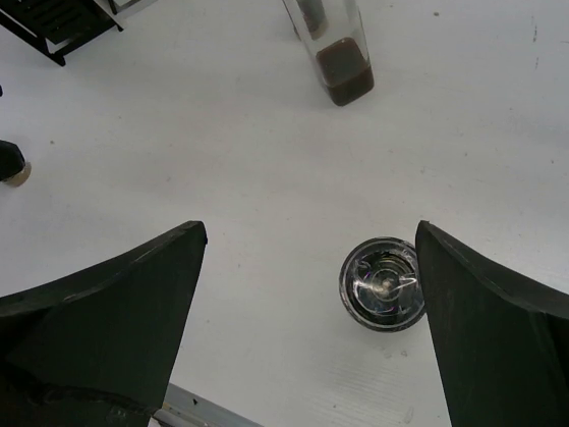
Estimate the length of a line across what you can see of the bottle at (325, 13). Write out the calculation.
True size ≈ 5.5 cm
Edges: (295, 26), (356, 1)
Size in the image = √((356 - 295)² + (26 - 1)²) = 66 px
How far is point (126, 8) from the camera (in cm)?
56.6
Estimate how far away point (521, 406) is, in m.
0.074
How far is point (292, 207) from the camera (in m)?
0.437
